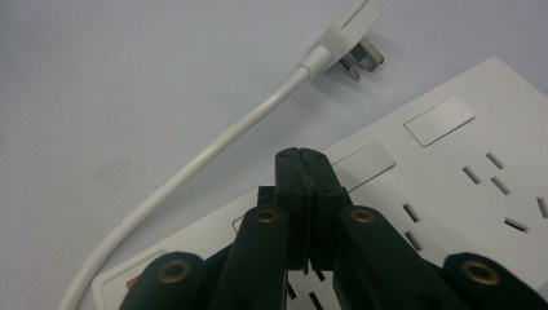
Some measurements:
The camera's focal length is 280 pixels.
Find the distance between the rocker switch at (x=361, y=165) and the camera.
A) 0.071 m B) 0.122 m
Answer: B
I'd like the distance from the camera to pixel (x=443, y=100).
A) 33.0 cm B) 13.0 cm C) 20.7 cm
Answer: B
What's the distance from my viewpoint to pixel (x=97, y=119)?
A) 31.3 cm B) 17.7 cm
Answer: B
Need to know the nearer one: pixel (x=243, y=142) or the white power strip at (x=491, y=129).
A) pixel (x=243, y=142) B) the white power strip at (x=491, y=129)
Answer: B
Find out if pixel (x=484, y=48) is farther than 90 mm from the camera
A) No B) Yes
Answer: B
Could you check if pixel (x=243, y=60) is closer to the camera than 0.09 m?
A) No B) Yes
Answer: A
